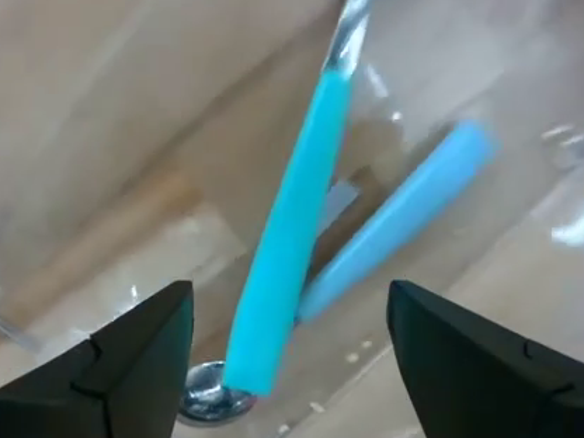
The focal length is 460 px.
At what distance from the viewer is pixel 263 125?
15.4 cm

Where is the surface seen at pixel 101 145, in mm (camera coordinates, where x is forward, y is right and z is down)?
(150, -65, -25)

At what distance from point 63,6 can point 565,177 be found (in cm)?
18.1

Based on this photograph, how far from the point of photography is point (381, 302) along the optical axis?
17.9 centimetres

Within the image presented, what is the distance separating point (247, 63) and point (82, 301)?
106 millimetres

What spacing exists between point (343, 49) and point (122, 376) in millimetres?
120

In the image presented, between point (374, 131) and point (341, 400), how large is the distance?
0.362 feet

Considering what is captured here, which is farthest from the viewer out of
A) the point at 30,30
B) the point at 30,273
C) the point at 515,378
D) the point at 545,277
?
the point at 545,277

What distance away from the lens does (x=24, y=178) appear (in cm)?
15.1

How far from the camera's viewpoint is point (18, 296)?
0.163m

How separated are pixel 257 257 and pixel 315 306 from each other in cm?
3.4

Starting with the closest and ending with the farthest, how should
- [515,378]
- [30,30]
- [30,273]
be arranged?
1. [515,378]
2. [30,30]
3. [30,273]

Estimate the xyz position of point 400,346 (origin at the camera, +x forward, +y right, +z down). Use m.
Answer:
(0.101, 0.023, 0.028)

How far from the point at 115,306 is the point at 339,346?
8.8 centimetres

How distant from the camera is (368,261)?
0.539ft

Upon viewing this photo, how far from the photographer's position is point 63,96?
0.145 metres

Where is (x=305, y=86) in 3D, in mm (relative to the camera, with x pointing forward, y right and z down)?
(152, 4, -44)

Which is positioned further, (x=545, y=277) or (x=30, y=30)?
(x=545, y=277)

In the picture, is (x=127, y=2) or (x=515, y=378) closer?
(x=515, y=378)

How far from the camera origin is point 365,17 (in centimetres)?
14.8

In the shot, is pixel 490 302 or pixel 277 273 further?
pixel 490 302

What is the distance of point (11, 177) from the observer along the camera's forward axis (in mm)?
150

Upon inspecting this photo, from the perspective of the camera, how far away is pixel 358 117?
15.7cm
